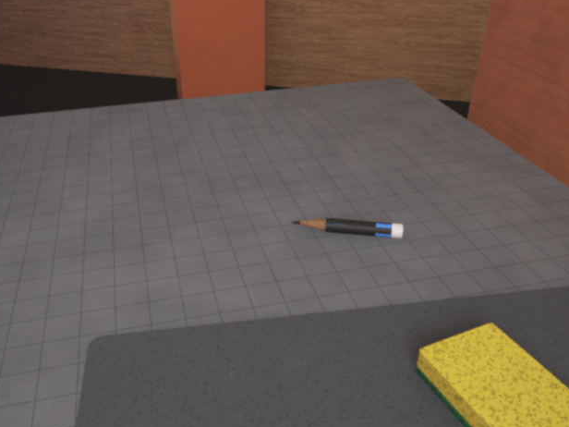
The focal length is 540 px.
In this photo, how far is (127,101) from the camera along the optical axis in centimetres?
272.0

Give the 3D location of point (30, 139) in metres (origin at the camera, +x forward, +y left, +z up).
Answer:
(0.795, 0.388, 0.114)

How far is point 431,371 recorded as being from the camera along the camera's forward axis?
413mm

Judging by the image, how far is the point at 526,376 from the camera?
15.84 inches

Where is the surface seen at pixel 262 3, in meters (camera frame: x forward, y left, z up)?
(1.832, 0.075, 0.716)

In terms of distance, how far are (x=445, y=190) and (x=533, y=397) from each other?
1.096 feet

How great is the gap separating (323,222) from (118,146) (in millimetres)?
357

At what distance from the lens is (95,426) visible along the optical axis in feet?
1.25

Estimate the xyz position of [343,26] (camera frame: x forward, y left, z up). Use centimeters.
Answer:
(268.3, -28.6, 92.2)

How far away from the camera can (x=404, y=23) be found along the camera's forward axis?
2615 mm

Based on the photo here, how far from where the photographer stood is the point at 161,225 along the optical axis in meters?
0.60

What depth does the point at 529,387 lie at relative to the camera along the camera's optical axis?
39.4 cm

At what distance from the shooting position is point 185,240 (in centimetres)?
58.0

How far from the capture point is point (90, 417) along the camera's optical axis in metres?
0.39
